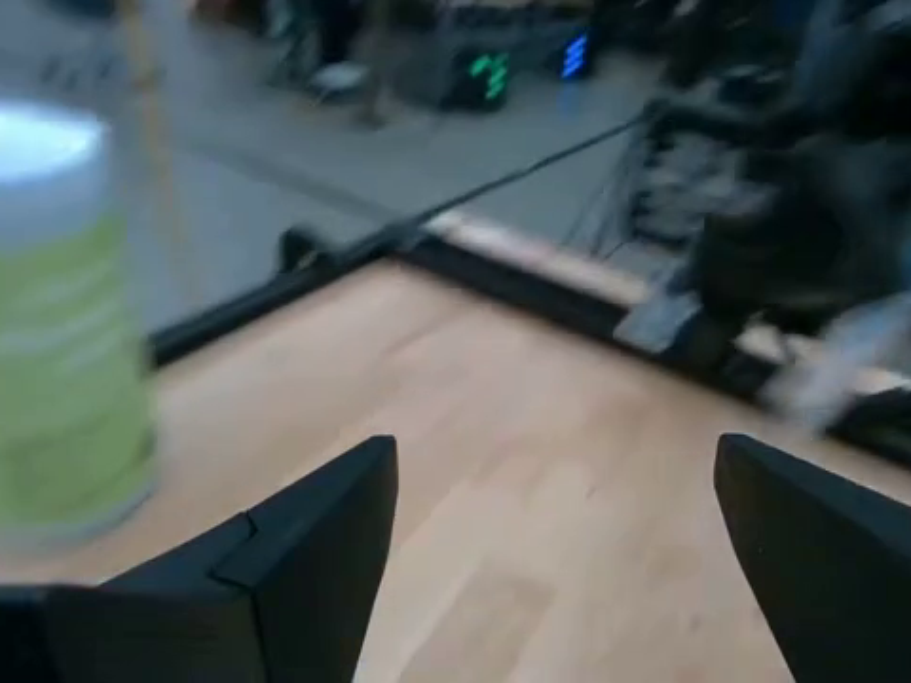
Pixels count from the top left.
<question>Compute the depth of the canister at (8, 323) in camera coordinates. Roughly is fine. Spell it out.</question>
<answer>twenty-six centimetres</answer>
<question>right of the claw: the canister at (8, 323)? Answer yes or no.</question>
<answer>no</answer>
